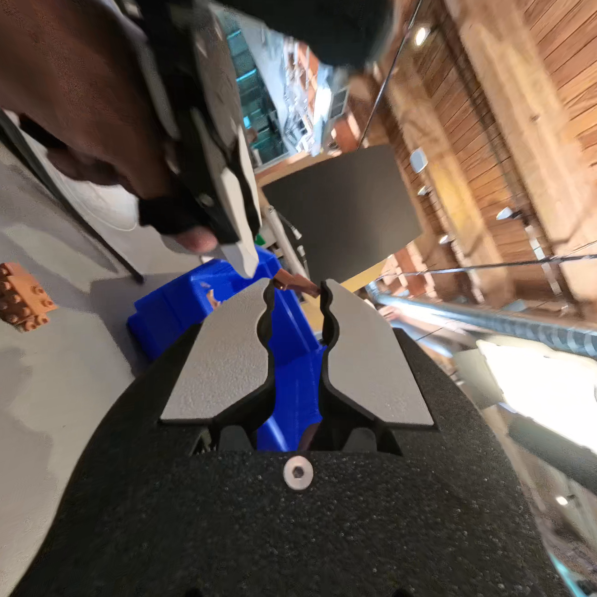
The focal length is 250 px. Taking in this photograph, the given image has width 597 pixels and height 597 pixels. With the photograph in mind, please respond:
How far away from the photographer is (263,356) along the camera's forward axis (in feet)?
0.264

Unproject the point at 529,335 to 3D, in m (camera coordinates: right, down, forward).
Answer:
(2.117, 0.335, 2.297)

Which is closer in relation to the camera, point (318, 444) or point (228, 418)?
point (228, 418)

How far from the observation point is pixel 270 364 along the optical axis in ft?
0.257

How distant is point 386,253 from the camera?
67.4 cm

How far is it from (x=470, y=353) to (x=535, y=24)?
9.466 ft

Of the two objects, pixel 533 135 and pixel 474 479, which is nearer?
pixel 474 479

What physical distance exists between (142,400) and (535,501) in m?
7.616

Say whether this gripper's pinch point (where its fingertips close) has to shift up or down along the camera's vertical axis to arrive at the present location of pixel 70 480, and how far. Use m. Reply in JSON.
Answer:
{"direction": "down", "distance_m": 0.046}

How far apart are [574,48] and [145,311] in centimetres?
316.2

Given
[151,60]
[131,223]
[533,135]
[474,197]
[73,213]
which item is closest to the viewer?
[151,60]

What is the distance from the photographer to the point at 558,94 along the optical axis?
197.5cm

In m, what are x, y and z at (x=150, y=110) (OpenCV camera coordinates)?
(-0.068, -0.087, 0.116)

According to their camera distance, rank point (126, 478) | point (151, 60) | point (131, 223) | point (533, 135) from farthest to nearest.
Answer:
point (533, 135)
point (131, 223)
point (151, 60)
point (126, 478)

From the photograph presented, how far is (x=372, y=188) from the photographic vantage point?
671 millimetres

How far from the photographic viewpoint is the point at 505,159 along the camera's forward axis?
8.620 ft

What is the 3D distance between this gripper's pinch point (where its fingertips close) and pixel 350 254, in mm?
520

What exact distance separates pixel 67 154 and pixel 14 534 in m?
0.182

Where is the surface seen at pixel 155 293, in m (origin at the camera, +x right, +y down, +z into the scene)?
(-0.114, -0.004, 0.200)

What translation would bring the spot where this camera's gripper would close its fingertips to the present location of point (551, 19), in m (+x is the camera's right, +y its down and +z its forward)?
(1.836, -2.017, 1.673)

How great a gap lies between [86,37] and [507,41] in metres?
3.174

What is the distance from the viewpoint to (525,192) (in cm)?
259.2

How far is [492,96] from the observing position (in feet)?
6.838

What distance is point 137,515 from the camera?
0.044m

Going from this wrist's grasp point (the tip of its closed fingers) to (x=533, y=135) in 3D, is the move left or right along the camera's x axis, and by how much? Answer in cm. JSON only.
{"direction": "right", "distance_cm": 187.9}

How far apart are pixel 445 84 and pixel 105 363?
410.7 centimetres

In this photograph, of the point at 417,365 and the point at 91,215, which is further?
the point at 91,215
